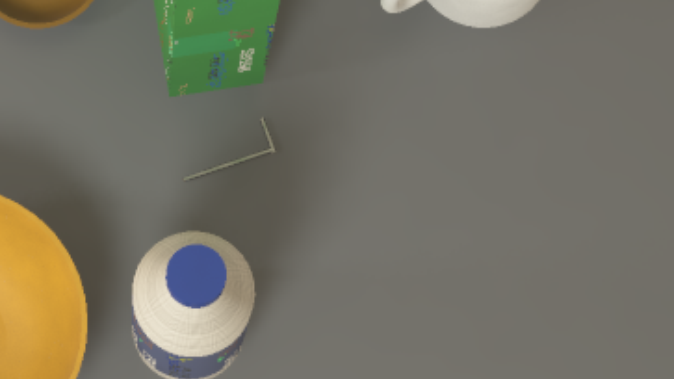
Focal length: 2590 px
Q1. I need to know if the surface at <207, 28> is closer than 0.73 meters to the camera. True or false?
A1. False

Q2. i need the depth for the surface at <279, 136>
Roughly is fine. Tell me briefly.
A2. The z-distance from the camera to the surface at <279, 136> is 1.5 meters.

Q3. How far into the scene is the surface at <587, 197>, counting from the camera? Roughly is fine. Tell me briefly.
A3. The surface at <587, 197> is at a depth of 1.5 meters.

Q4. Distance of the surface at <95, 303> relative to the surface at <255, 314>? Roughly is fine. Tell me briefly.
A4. Straight-line distance, the surface at <255, 314> to the surface at <95, 303>: 0.1 meters.

